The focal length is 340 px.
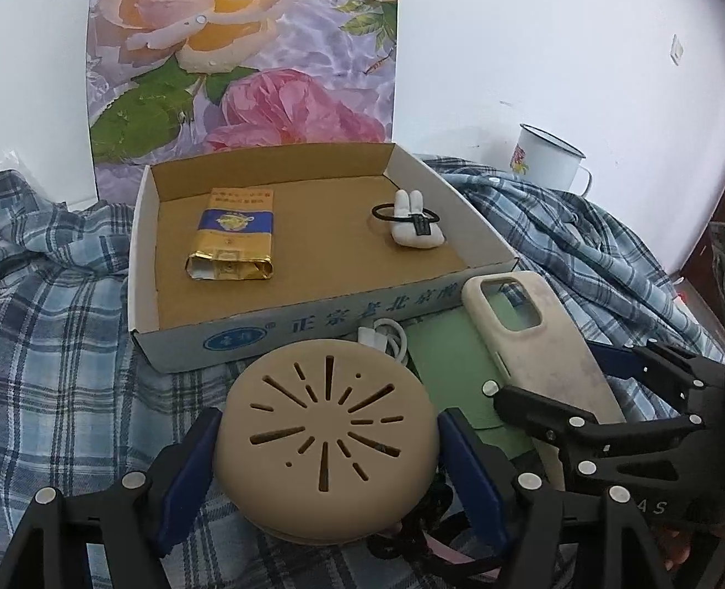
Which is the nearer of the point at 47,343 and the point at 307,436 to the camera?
the point at 307,436

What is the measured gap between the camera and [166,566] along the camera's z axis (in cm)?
8.5

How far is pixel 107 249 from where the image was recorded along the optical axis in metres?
0.189

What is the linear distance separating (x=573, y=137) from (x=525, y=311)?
1.848 feet

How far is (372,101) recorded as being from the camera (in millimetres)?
294

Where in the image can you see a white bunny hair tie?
[409,217]

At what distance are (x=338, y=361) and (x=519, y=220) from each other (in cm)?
25.7

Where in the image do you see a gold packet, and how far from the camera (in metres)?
[233, 236], 0.206 metres

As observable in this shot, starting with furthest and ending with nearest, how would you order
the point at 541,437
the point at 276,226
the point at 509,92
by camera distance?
the point at 509,92, the point at 276,226, the point at 541,437

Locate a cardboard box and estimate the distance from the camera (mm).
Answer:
[276, 329], 158 mm

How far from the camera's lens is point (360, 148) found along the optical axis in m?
0.304

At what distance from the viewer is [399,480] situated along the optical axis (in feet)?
0.285

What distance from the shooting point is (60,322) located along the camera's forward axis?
6.00 inches

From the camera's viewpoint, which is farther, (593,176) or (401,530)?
(593,176)

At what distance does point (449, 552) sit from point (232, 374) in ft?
0.441

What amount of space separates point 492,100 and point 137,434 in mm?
553

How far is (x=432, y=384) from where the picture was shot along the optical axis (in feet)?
0.553

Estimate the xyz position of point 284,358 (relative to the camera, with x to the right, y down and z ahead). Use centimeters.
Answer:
(-2.8, 2.3, 11.9)

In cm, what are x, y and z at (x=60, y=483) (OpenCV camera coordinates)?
(-14.3, 8.9, 9.3)

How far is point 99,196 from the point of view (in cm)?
23.2
